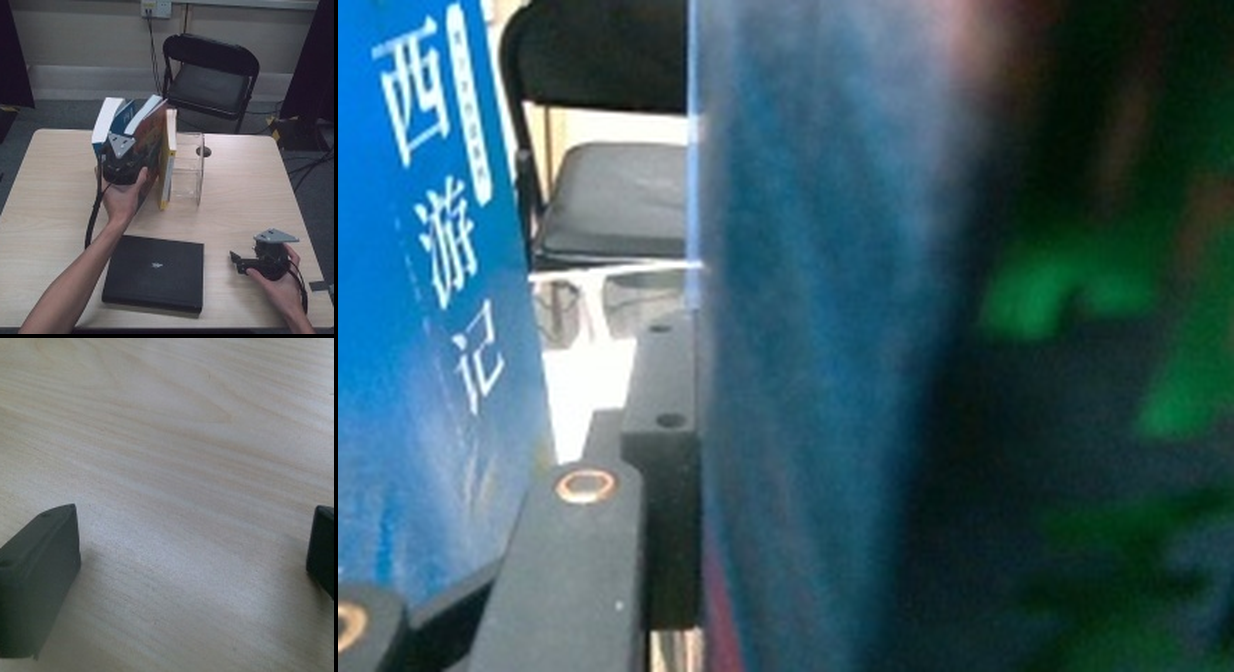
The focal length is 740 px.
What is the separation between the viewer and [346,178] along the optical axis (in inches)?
4.38

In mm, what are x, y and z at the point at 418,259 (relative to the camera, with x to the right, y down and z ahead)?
(-74, -15, 140)

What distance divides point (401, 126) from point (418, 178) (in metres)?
0.01

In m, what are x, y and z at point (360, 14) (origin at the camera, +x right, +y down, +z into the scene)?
(-0.072, -0.054, 0.115)

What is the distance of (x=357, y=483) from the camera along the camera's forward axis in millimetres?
108

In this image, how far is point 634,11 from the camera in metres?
0.81

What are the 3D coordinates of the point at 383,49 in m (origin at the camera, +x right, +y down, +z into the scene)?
(-0.073, -0.052, 0.123)

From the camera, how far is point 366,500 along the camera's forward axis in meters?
0.11

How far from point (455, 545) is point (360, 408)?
0.170 ft

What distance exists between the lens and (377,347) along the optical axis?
0.393 feet

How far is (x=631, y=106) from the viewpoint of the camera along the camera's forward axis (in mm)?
905

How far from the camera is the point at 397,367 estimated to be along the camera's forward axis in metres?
0.13

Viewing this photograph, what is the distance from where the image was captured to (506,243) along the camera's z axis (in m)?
0.19

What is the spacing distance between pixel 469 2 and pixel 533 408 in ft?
0.37

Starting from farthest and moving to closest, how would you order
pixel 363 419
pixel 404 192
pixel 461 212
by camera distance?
pixel 461 212 → pixel 404 192 → pixel 363 419

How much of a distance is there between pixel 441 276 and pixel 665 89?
0.80 meters

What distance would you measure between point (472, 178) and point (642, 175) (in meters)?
1.07

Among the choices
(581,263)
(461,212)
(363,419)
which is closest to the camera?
(363,419)

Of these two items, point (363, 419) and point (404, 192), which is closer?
point (363, 419)

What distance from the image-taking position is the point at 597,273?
0.715 feet

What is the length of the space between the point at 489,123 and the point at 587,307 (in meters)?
0.07

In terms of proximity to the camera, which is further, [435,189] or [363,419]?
[435,189]
